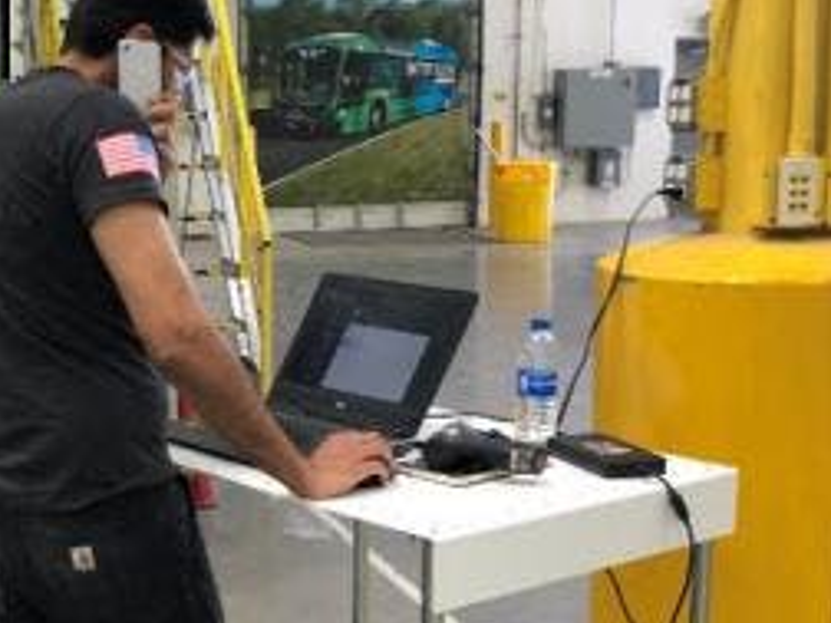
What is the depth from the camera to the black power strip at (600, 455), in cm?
280.5
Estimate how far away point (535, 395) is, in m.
2.797
